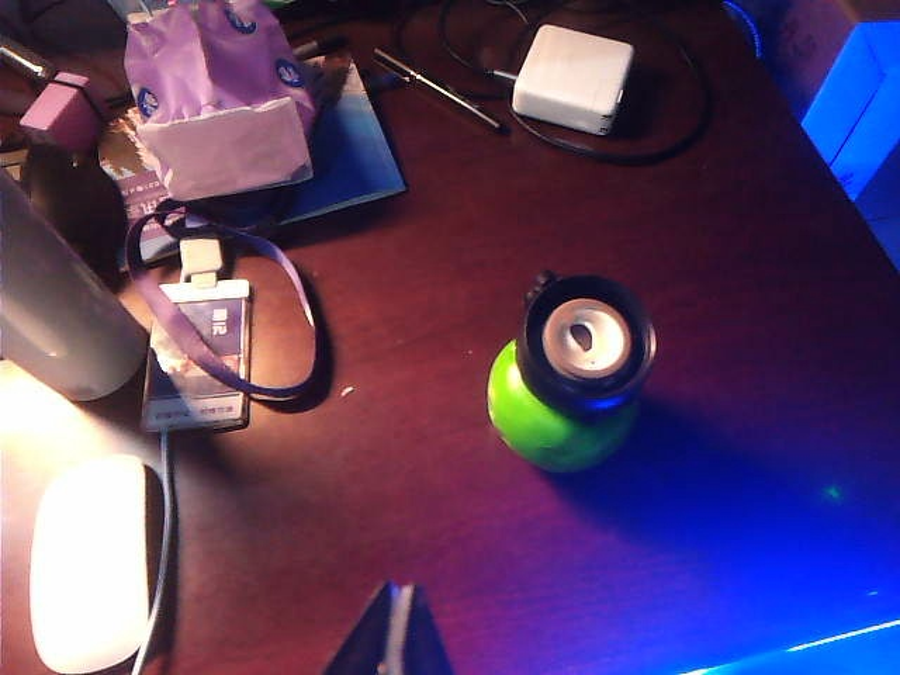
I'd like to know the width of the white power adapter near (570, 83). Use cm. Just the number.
7.7
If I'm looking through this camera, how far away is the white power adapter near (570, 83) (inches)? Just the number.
19.2
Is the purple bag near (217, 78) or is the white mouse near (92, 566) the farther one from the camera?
purple bag
